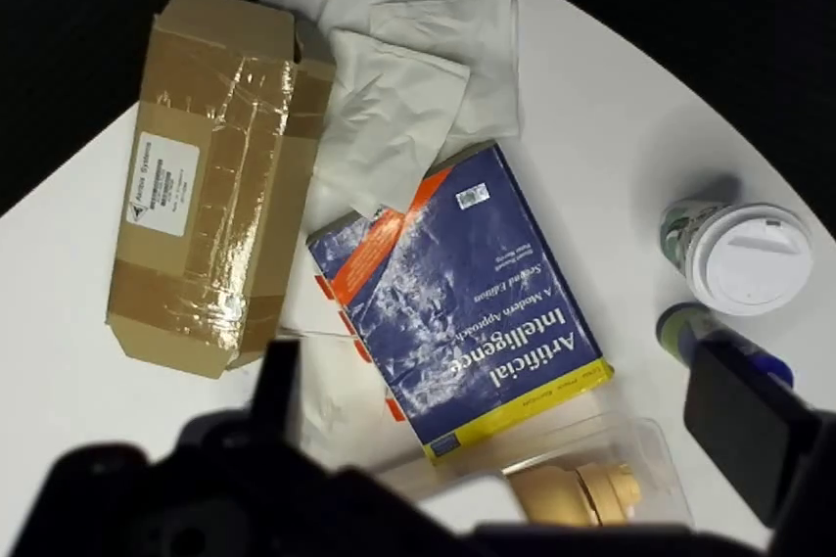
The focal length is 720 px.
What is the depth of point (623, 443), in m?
0.707
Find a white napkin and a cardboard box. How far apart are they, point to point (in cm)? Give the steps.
White napkin: pixel (397, 89), depth ≈ 59.9 cm
Cardboard box: pixel (241, 65), depth ≈ 55.4 cm
Offset across the image ≈ 12.3 cm
Depth offset = 59.9 - 55.4 = 4.5 cm
Distance = √(offset across the image² + depth offset²) = √(12.3² + 4.5²) = 13.1 cm
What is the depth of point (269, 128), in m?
0.567
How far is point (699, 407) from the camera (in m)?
0.156
